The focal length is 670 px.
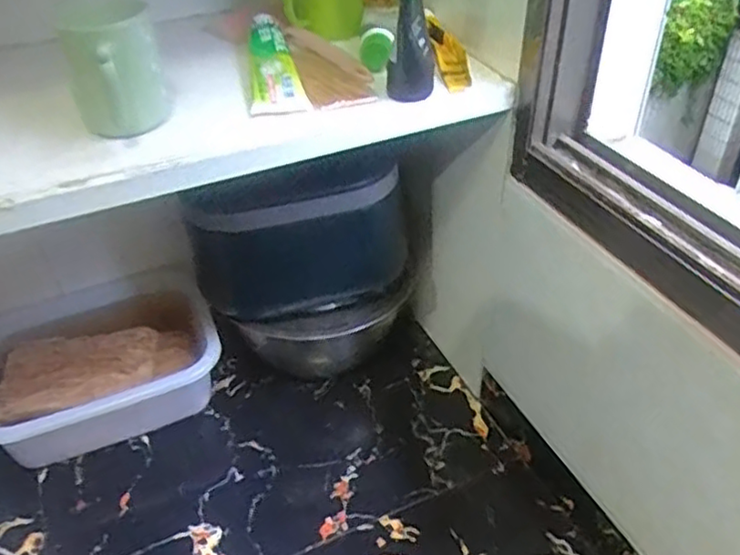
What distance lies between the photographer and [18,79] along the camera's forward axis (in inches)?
21.16

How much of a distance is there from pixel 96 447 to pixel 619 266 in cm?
63.9

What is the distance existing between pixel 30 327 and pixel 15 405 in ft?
0.374

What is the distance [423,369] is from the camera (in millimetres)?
942

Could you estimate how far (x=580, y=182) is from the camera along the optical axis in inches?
23.59

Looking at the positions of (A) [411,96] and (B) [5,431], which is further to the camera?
(B) [5,431]

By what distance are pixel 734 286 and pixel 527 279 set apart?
25.5 cm

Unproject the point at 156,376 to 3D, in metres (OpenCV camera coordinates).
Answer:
(-0.261, 0.121, 0.821)

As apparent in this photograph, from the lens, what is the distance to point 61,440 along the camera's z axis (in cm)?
78.2

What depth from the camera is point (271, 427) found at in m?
0.881

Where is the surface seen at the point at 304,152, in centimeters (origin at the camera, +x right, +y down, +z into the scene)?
(-5.4, -10.4, 55.9)

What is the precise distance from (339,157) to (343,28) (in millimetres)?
166

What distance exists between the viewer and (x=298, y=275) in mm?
781

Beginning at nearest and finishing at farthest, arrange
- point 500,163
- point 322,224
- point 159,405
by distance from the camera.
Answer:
point 500,163, point 322,224, point 159,405

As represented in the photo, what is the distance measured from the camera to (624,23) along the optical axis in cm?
58.2

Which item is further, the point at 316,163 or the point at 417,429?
the point at 417,429

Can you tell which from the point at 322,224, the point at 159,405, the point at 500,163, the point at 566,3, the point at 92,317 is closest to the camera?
the point at 566,3

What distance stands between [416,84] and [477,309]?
1.137ft

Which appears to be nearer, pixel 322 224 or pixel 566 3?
pixel 566 3

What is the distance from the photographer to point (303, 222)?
728 mm

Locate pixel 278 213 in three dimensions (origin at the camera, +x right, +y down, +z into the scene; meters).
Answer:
(-0.096, -0.067, 0.704)

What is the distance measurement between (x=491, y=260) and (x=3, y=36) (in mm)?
521

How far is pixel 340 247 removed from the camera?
77.3 cm
